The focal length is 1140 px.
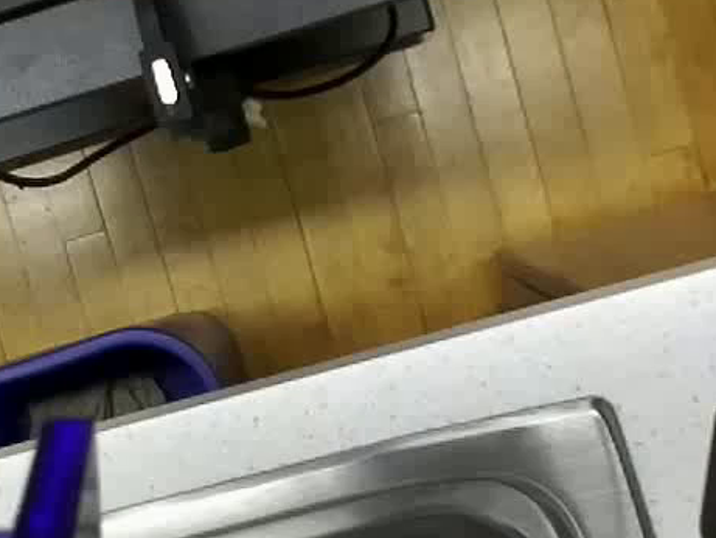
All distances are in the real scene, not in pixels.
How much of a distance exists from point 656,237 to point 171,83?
0.88m

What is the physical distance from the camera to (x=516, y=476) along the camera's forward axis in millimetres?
528

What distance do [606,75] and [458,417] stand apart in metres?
1.02

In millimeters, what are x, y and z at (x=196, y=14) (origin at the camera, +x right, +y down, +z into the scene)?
(-73, -114, 513)

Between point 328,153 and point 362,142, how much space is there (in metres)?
0.04

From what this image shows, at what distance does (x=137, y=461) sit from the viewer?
53.1cm

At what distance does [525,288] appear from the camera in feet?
4.25

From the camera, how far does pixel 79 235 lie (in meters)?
1.49

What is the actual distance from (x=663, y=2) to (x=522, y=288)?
1.374ft

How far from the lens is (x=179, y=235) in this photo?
148.6 cm

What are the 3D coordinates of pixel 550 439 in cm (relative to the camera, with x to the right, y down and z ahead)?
(8.5, 7.7, 52.6)

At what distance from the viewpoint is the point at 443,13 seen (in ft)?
4.83

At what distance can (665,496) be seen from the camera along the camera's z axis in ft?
1.76

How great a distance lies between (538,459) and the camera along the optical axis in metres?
0.53

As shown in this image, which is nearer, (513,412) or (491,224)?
(513,412)

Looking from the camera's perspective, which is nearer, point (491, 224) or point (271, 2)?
point (271, 2)

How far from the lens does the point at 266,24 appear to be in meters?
0.52

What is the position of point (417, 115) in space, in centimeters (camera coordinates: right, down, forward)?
(7.0, -19.2, 148.0)

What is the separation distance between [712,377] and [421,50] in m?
0.99

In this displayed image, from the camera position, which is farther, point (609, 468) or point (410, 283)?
point (410, 283)

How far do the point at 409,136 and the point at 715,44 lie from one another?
0.38 meters
